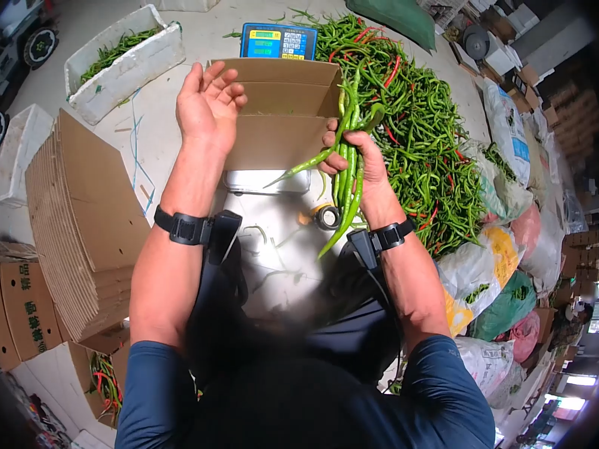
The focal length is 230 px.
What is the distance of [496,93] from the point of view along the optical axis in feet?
3.674

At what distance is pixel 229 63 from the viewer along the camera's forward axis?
26.12 inches

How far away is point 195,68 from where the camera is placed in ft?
0.710

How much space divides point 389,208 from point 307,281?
548 millimetres

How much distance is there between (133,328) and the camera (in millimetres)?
218

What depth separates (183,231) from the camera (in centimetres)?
24.5

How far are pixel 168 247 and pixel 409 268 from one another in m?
0.345

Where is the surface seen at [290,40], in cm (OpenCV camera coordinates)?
(-2.3, -57.7, 55.4)

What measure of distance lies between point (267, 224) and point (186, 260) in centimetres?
58.9

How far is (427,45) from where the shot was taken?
1172 mm

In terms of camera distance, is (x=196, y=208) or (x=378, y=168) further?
(x=378, y=168)

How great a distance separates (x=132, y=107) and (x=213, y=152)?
3.165 feet

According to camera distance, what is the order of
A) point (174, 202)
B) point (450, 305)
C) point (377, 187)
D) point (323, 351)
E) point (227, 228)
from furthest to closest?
point (450, 305) → point (323, 351) → point (377, 187) → point (227, 228) → point (174, 202)

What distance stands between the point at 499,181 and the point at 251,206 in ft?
3.997

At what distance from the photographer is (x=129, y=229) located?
1.865 feet

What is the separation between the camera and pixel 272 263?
844 millimetres

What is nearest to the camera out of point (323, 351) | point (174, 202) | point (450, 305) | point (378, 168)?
point (174, 202)

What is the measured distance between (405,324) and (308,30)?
0.825 m

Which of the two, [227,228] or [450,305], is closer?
[227,228]

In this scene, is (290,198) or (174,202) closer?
(174,202)

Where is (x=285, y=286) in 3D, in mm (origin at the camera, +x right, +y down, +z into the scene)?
(-53, 232, 846)

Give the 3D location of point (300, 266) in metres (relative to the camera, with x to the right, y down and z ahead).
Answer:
(0.004, 0.155, 0.838)

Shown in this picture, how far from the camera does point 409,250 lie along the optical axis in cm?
33.6
